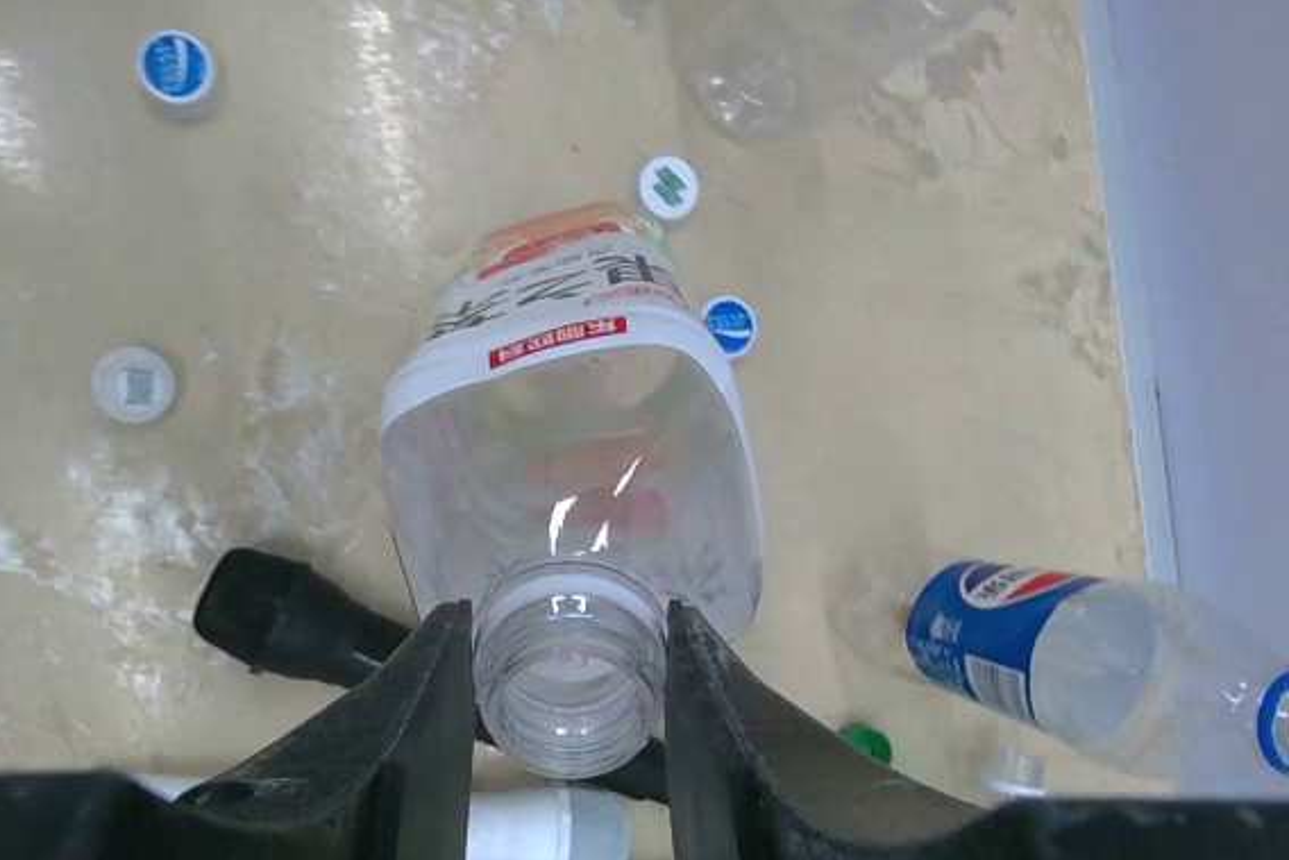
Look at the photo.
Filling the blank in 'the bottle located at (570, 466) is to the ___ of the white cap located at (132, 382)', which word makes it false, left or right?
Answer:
Left
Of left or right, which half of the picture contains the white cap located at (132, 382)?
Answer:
Left
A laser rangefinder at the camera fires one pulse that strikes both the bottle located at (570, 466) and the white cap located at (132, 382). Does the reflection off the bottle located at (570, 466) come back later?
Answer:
No
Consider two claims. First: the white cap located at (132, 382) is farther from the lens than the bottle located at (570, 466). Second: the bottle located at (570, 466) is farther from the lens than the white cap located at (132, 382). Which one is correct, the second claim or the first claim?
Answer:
The first claim
